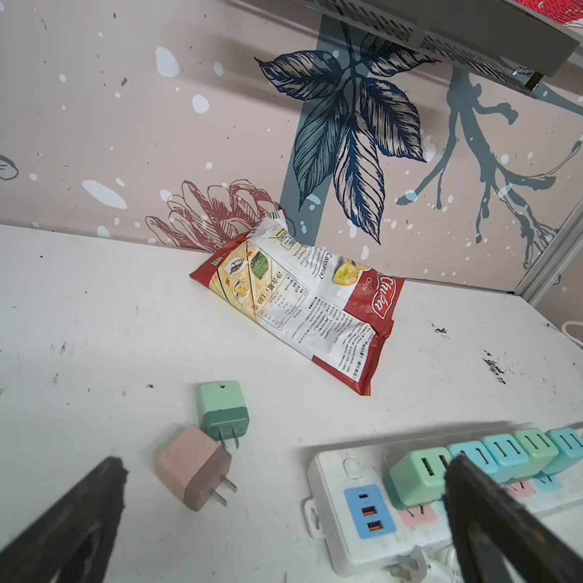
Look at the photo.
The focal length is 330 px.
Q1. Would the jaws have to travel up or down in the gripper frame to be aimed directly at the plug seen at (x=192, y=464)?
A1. Down

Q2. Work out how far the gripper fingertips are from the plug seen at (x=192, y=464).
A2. Approximately 19.2 centimeters

